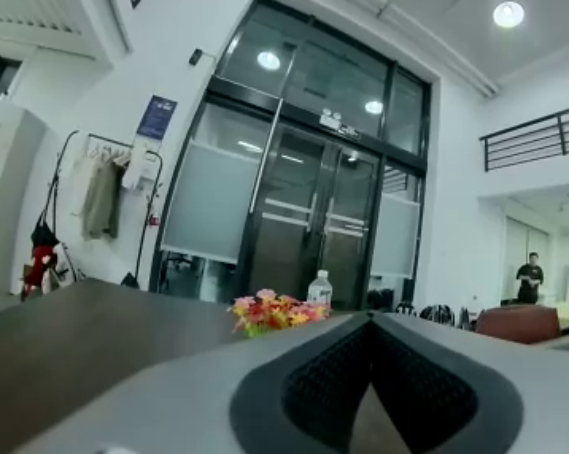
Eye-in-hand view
Q1. How far is the surface at (205, 84) to the flowers at (275, 310) (m)?
A1. That's roughly 2.95 metres.

Q2. How far back from the lens is the flowers at (275, 310) (m)?
A2. Estimated at 0.37 metres.

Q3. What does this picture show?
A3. A tilted indoor view across a tabletop with colorful flowers and a plastic bottle, with tall dark-framed glass doors, a clothes rack and a person in the background.

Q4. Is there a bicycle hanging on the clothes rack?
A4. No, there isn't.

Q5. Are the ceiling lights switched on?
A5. Yes, they are.

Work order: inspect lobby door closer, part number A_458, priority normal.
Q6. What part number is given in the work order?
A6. A_458

